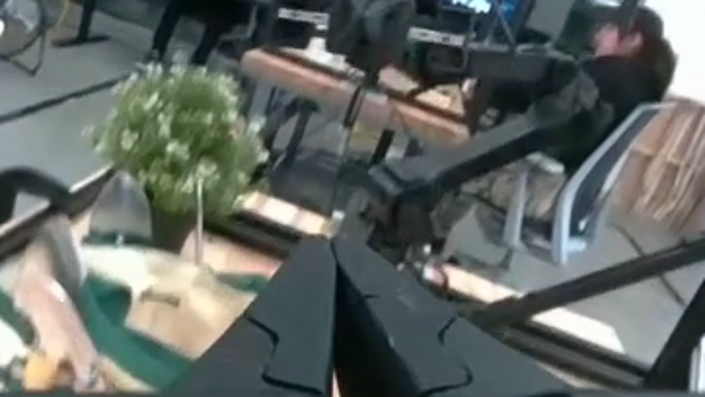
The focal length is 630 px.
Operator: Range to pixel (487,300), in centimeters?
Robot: 89.9 centimetres
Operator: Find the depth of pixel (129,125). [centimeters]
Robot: 63.1 centimetres
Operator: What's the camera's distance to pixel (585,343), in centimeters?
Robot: 90.2 centimetres
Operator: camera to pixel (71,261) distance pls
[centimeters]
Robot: 32.5 centimetres
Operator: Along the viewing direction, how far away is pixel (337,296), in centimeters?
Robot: 8.7 centimetres
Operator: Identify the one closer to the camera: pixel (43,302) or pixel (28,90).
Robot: Pixel (43,302)
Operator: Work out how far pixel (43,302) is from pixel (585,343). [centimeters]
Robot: 76.2 centimetres
